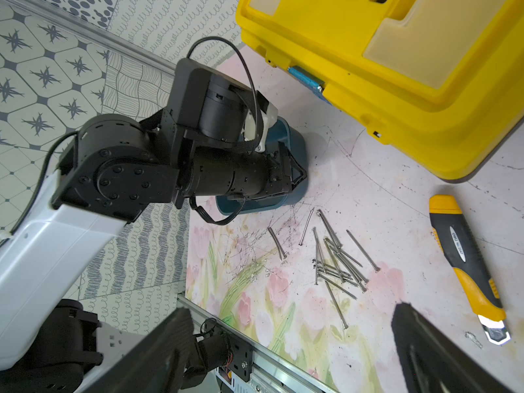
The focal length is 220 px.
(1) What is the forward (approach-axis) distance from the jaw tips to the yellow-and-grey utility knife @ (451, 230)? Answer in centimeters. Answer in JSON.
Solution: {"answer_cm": 15.0}
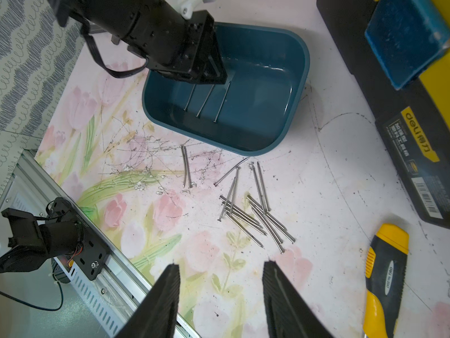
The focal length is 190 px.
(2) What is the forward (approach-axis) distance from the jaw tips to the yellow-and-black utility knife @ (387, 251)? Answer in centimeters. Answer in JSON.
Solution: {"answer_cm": 9.6}
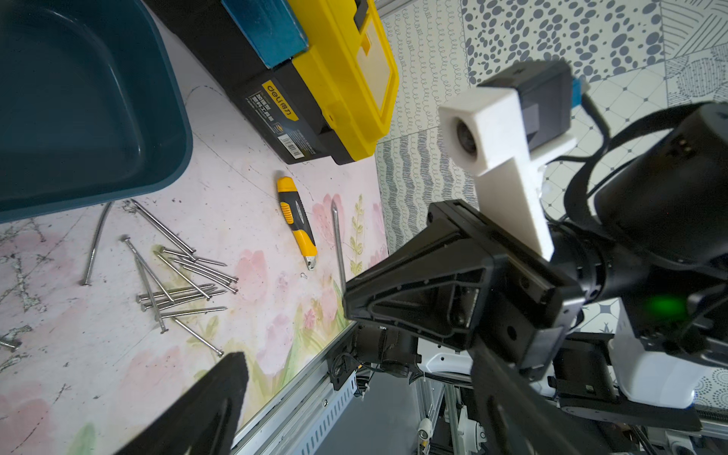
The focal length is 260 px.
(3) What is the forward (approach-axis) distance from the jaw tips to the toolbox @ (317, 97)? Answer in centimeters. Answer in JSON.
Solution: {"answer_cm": 25.1}
